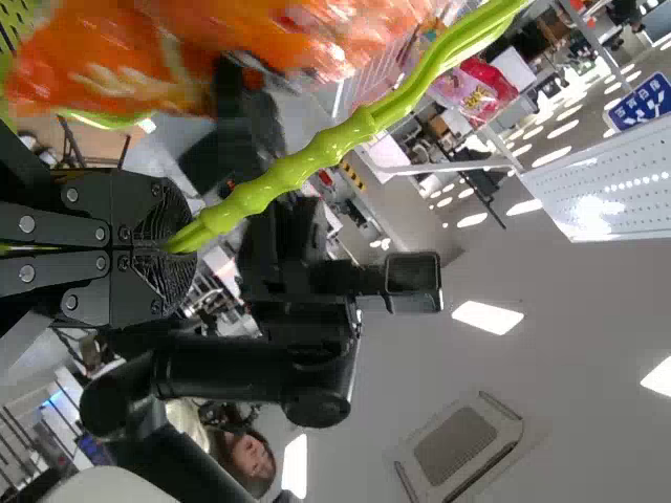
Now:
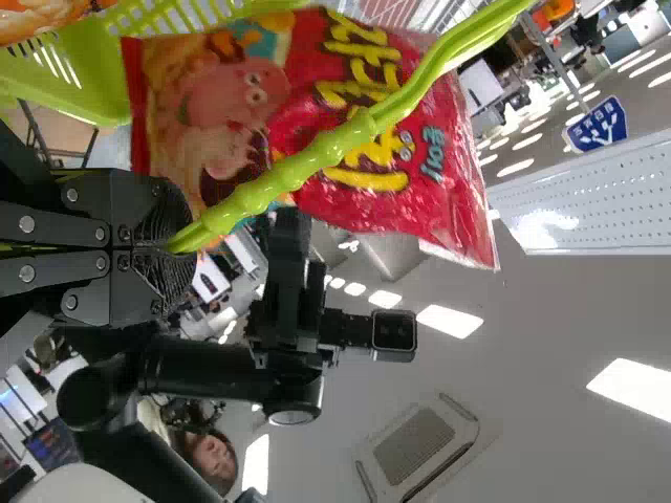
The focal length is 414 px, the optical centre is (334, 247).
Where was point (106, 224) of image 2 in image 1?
on the gripper
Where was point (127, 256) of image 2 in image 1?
on the gripper
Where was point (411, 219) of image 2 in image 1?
moved
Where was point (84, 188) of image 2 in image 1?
on the gripper
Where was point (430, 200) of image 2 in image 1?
moved
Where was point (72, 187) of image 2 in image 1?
on the gripper
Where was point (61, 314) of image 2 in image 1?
on the gripper
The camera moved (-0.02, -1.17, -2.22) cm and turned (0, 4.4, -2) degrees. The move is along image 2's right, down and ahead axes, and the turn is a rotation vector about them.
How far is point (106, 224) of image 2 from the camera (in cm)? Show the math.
In image 1: it moves with the camera, so can't triangulate
Estimated depth ~ 13.9 cm
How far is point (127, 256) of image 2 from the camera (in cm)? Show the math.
In image 1: it moves with the camera, so can't triangulate
Estimated depth ~ 14.9 cm
